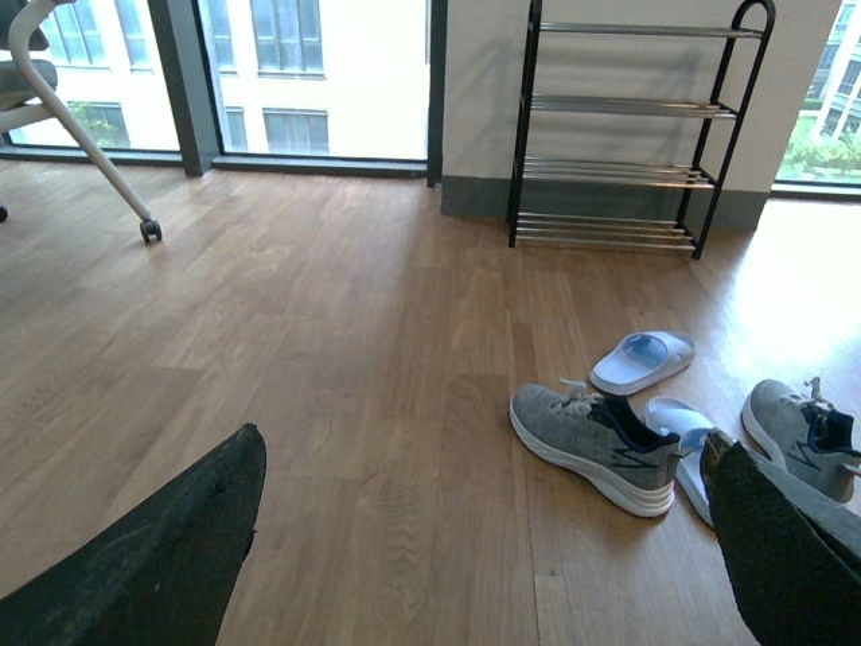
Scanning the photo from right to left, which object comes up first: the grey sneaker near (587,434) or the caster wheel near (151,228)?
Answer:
the grey sneaker
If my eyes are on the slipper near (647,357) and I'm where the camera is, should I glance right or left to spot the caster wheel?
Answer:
left
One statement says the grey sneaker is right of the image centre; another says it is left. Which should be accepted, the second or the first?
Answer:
the first
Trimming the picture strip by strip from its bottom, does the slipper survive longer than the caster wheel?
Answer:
no
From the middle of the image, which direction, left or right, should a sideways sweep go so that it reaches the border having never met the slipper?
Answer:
left
